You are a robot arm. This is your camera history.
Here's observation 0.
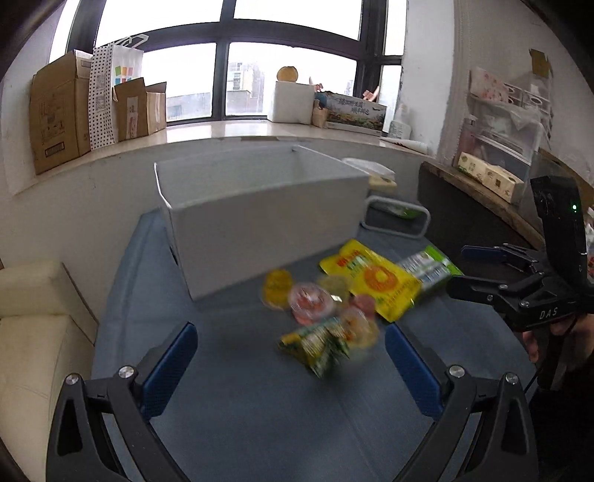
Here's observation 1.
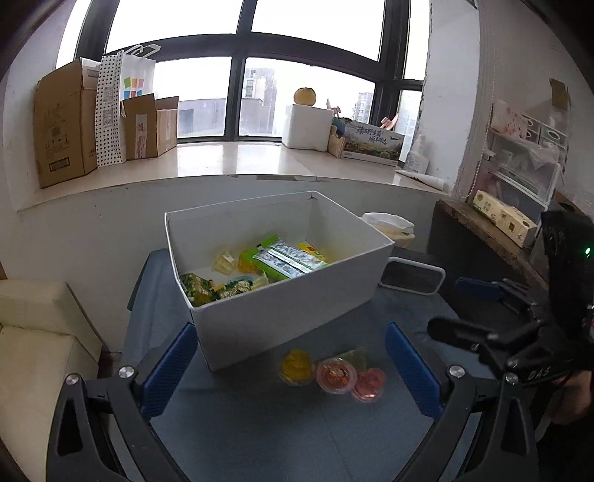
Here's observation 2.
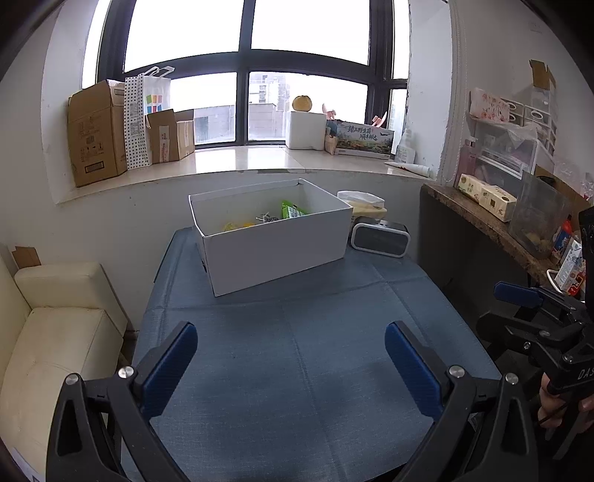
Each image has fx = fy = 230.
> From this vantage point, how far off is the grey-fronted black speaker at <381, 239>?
about 19.5 inches
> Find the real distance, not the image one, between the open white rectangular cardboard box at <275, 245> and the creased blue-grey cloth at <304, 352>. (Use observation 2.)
about 7.1 inches
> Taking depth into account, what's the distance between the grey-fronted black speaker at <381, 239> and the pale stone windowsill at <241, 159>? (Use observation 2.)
about 20.7 inches
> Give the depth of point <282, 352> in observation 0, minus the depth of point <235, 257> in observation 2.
-5.6 inches
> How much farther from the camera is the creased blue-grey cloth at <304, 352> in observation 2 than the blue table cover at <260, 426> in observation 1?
4.2 inches
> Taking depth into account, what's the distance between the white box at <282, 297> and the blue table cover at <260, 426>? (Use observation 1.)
about 5.9 inches
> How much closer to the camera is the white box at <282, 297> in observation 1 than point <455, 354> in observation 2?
2.1 inches
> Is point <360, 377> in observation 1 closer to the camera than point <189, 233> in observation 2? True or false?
true
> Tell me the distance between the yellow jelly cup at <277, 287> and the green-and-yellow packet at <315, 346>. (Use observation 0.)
about 3.4 inches
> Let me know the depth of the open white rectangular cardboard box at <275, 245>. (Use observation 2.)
about 15.1 inches
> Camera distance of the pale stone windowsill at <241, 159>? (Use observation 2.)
about 28.2 inches
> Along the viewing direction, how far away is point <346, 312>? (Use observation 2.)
about 14.4 inches
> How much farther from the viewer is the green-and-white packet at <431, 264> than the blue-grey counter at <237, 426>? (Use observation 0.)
about 6.6 inches
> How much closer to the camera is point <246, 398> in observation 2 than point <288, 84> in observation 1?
22.7 inches
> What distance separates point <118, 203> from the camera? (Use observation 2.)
about 21.3 inches
